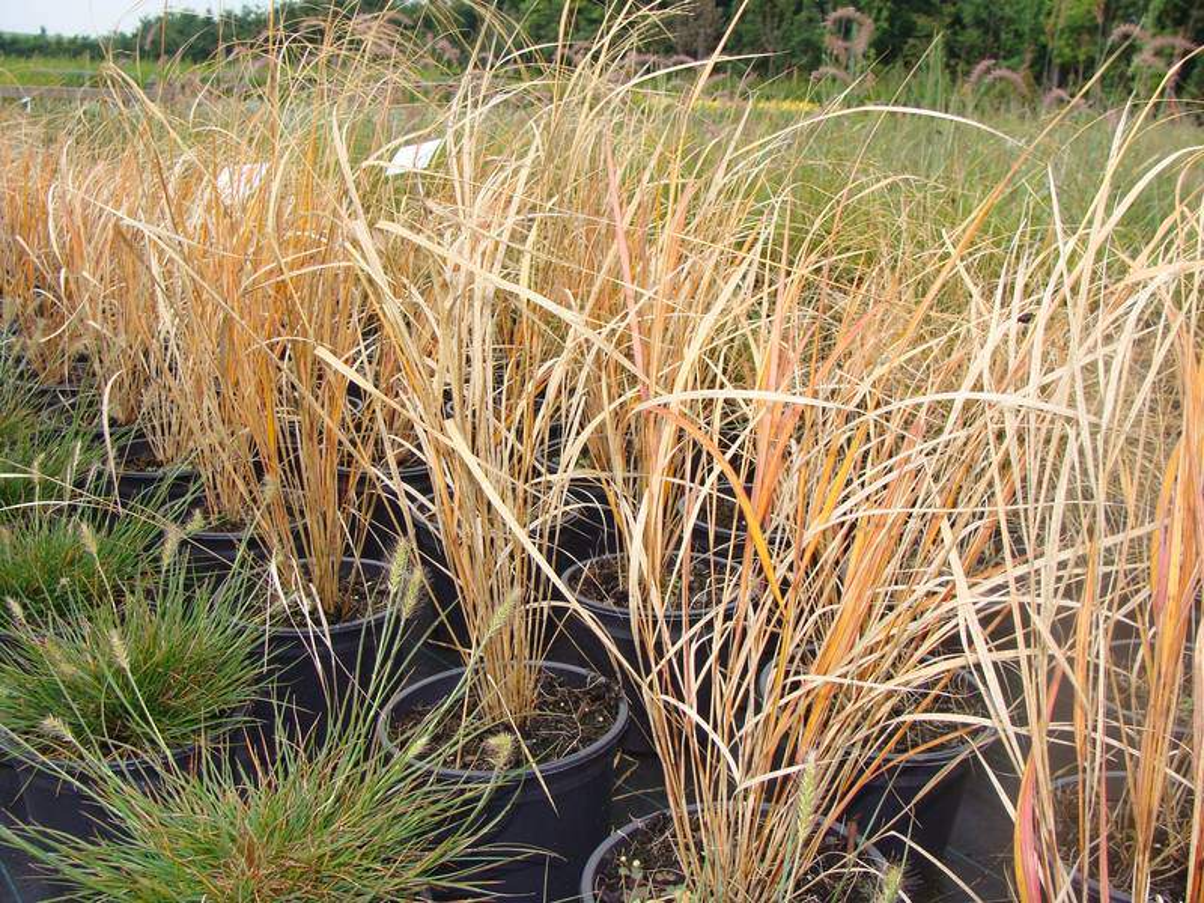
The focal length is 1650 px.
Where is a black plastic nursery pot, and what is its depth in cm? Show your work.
Position in the image: (914, 793)
Opposite edges: (848, 808), (965, 787)
Size in the image = √((965 - 848)² + (808 - 787)²) = 119 px
Physical size ≈ 11.0 cm
Distance from the camera = focal length · physical size / size in the image = 1650 · 11.0 / 119 = 152.5 cm
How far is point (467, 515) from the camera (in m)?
1.54
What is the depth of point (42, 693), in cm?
158.3
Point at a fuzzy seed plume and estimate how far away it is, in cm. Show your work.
Position in the image: (807, 793)
Opposite edges: (804, 831), (810, 753)
Size in the image = √((810 - 804)² + (831 - 753)²) = 78 px
Physical size ≈ 5.5 cm
Distance from the camera = focal length · physical size / size in the image = 1650 · 5.5 / 78 = 116.3 cm
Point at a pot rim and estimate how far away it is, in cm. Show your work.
Position in the image: (512, 774)
Opposite edges: (377, 726), (620, 735)
Size in the image = √((620 - 377)² + (735 - 726)²) = 243 px
Physical size ≈ 22.4 cm
Distance from the camera = focal length · physical size / size in the image = 1650 · 22.4 / 243 = 152.1 cm
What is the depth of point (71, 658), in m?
1.57
